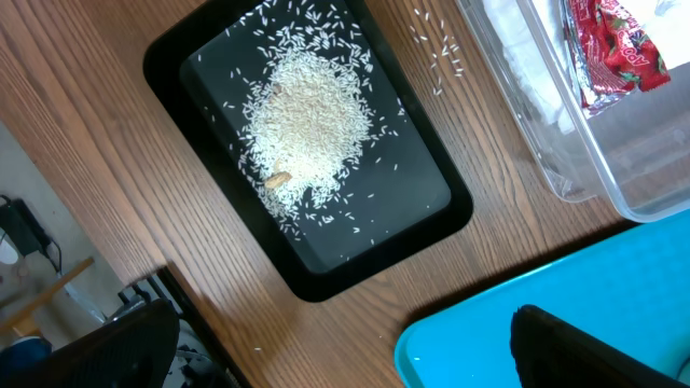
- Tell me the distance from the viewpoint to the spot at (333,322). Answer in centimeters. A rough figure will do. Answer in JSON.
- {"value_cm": 39}
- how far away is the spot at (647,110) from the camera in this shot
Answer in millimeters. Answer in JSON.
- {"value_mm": 309}
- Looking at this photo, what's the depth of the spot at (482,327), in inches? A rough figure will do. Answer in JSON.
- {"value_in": 15}
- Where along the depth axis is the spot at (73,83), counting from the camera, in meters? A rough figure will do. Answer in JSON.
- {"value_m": 0.34}
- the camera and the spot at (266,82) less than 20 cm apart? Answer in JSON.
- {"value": false}
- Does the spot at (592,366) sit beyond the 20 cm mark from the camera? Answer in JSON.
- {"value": false}
